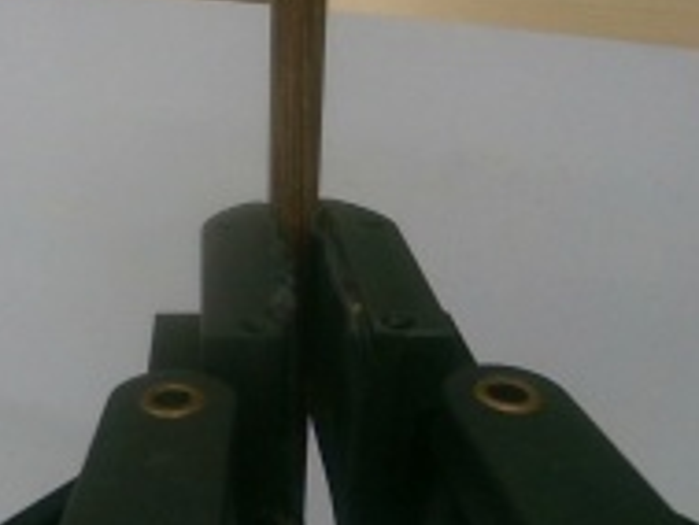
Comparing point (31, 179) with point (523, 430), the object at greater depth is point (31, 179).
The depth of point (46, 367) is 26 centimetres.
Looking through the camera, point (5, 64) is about 33 centimetres away.
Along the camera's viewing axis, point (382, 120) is 32 centimetres out.
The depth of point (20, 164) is 30 centimetres.
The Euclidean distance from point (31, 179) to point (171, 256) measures 7 centimetres.
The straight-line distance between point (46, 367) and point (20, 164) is 9 centimetres.
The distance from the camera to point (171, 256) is 28 centimetres.
